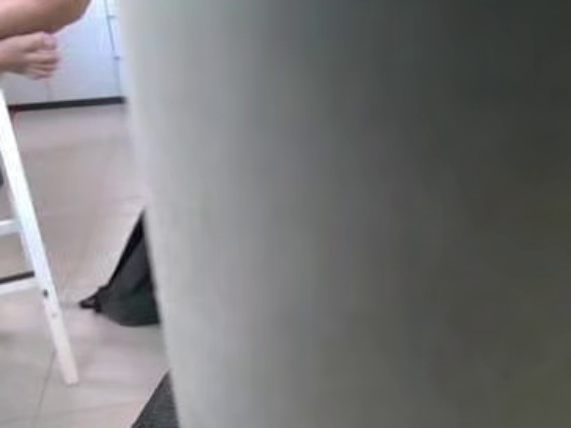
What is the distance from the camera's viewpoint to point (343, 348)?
0.053 metres

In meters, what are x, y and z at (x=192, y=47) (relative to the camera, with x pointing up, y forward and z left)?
(0.013, 0.054, 0.008)

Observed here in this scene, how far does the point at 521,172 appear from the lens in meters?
0.048

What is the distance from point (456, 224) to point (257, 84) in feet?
0.063

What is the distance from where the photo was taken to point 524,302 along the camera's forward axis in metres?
0.049

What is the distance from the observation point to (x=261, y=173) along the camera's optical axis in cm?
5.3

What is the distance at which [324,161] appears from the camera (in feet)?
0.167

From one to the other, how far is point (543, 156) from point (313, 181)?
18 mm

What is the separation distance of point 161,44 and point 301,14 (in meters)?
0.013

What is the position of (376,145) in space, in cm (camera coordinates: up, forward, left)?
(0.5, 5.0, -0.7)

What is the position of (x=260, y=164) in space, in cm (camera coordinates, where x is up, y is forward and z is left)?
(0.4, 5.3, 0.2)

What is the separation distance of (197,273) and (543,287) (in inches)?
1.19

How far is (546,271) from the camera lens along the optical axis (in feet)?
0.160

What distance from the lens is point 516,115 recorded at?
1.87 inches

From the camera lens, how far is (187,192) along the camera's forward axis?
0.190 feet

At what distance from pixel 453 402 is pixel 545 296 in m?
0.012

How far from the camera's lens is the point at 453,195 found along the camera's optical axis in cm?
4.9
